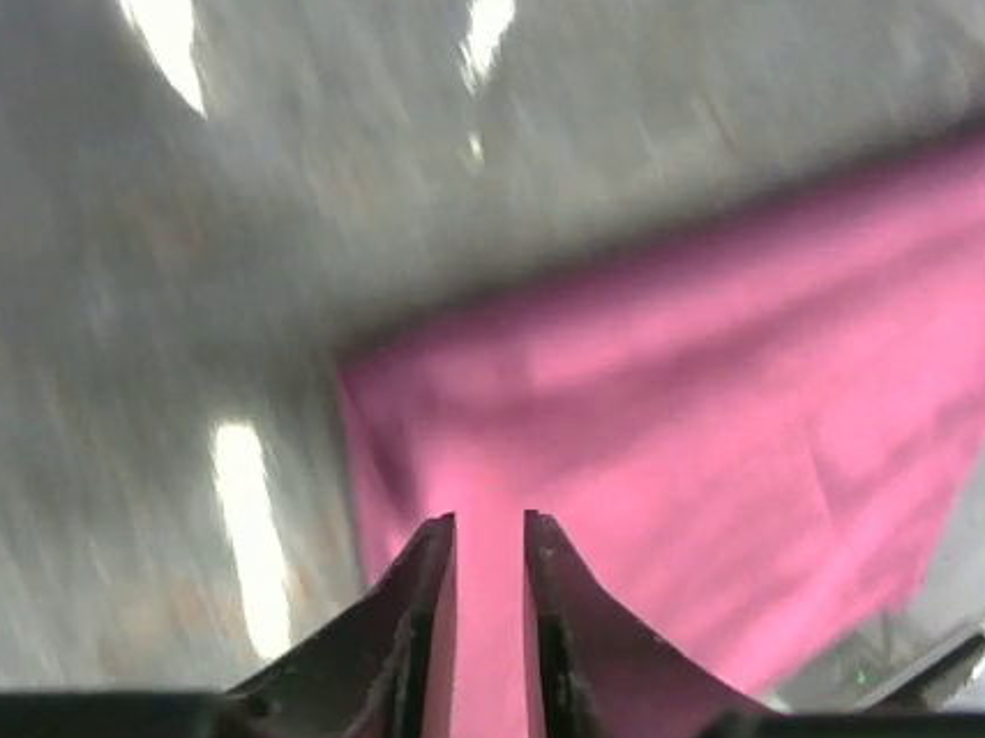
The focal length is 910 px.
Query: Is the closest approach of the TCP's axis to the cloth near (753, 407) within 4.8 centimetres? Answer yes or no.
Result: no
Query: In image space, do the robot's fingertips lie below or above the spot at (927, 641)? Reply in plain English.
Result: The robot's fingertips appear above the spot at (927, 641) in the picture.
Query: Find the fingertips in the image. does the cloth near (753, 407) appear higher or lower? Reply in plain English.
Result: The cloth near (753, 407) is higher in the image.
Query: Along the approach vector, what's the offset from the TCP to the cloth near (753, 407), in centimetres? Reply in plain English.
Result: To be level with the cloth near (753, 407), the gripper must still advance 7.1 centimetres.
